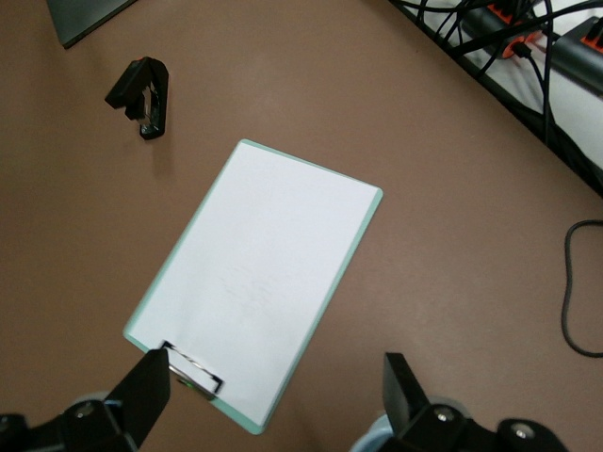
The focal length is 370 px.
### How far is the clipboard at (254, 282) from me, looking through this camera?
about 17.4in

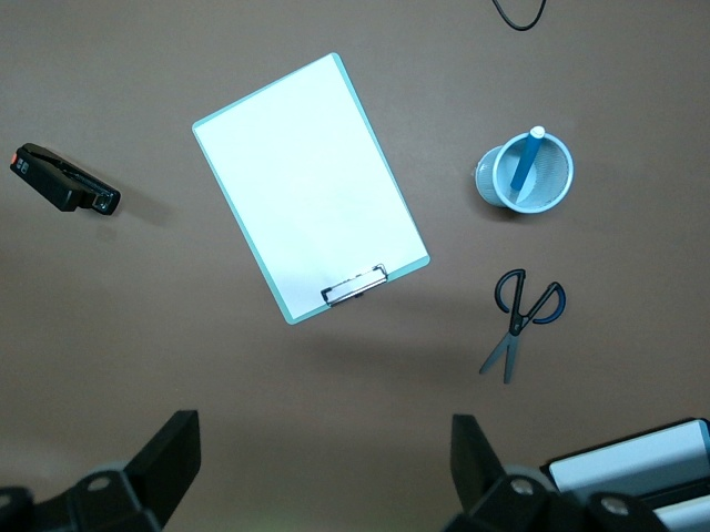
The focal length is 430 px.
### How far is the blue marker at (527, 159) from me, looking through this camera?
about 19.2in

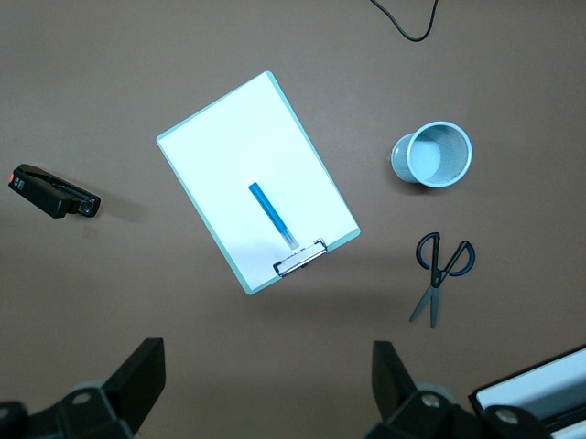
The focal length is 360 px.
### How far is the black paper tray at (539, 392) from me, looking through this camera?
about 23.2in

